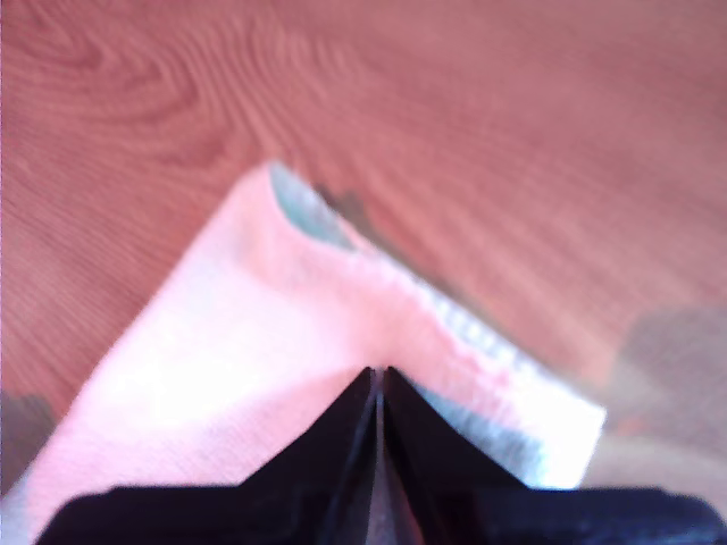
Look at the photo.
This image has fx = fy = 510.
* **nearer the camera, point (x=303, y=400) or point (x=251, y=25):** point (x=303, y=400)
* **camera-nearest of point (x=364, y=476) and point (x=436, y=31):** point (x=364, y=476)
* **camera-to-point (x=176, y=284) distance (cm):** 17.4
* **how much farther point (x=423, y=228) is than point (x=682, y=422) (cm):** 3.5
* **range point (x=423, y=228) to point (x=436, y=31) (cm):** 6.9
